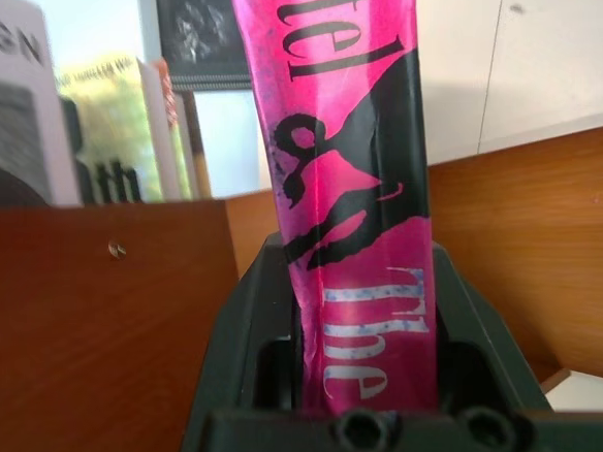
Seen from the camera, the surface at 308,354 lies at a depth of 0.065 metres.
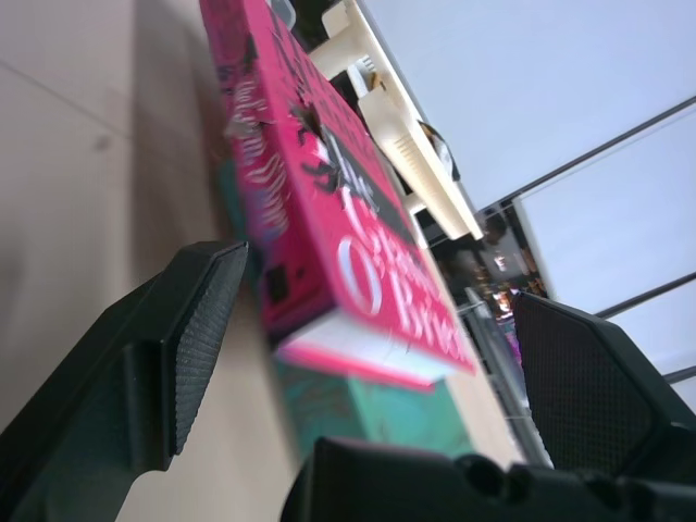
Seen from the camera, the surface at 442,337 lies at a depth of 0.250 metres.
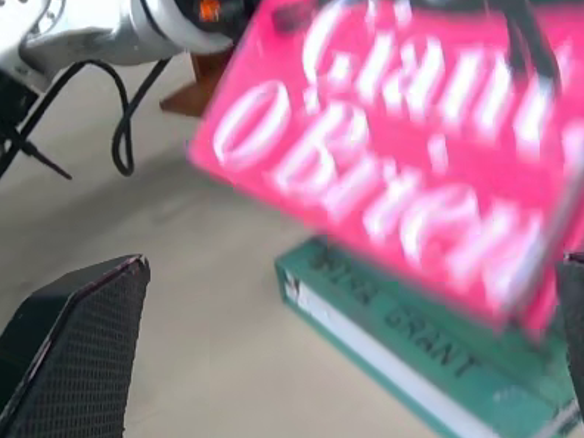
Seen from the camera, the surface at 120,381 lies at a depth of 0.088 metres.
